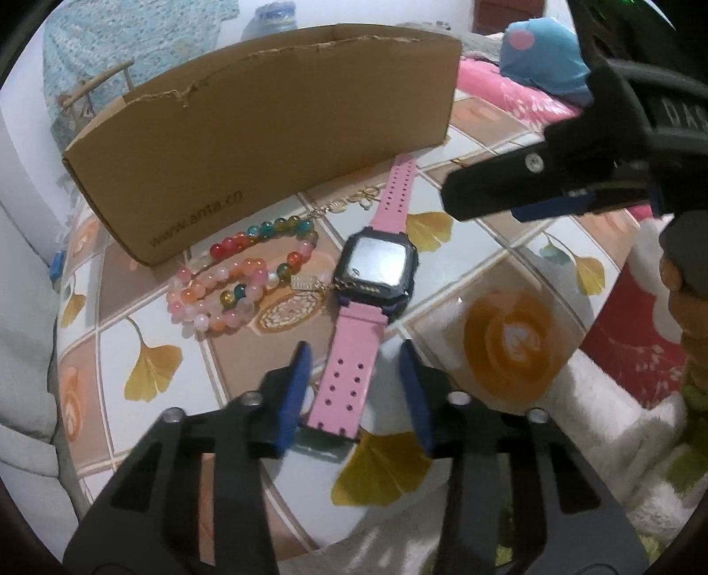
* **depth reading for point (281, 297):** 14.9 cm.
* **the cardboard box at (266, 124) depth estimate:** 14.2 cm.
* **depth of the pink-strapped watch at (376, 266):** 14.2 cm.
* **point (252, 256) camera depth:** 16.7 cm.
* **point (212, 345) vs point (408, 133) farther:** Point (408, 133).
